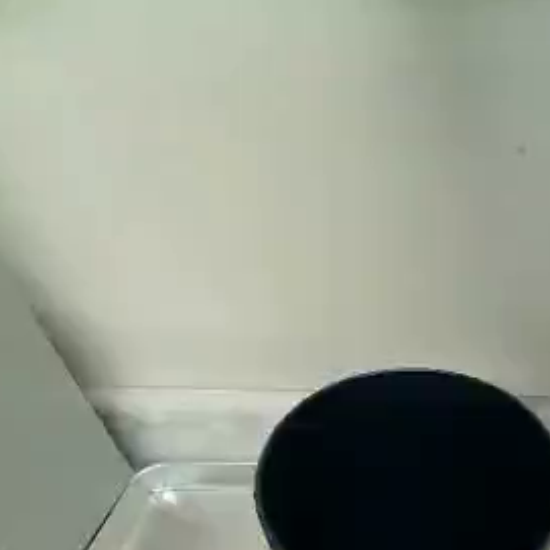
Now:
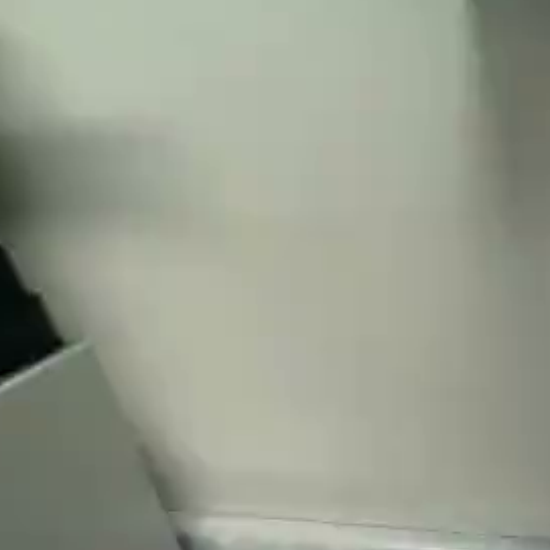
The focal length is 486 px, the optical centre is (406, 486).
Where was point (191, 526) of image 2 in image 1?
[116, 403]
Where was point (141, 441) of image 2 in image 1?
[40, 304]
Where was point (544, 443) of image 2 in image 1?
[480, 281]
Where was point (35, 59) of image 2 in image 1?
out of view
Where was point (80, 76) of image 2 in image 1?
out of view
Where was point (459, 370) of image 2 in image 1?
[380, 192]
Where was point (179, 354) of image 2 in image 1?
[60, 188]
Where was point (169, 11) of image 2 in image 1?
out of view
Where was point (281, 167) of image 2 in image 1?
out of view
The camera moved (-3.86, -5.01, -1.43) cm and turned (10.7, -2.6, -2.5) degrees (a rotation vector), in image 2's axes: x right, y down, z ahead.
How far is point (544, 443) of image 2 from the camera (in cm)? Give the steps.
Same point in image 1: (480, 281)
Lens distortion: small
Corrected for the turn = (480, 281) rotated by (-10.7, 2.6, 2.5) degrees = (504, 384)
Parallax in y = 384 - 443 = -59 px
Pixels from centre = 384 - 486 = -102 px
Depth = (focal length * move down - pixels from centre * move ahead) / parallax = (486 * (-5.01) - (-102) * (-1.43)) / (-59) = (-2434.86 - 145.86) / (-59) = -2580.72 / (-59) = 43.7 cm
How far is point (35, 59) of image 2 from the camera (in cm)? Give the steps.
Same point in image 1: out of view, so can't triangulate
Depth by eye ~ 32.2 cm
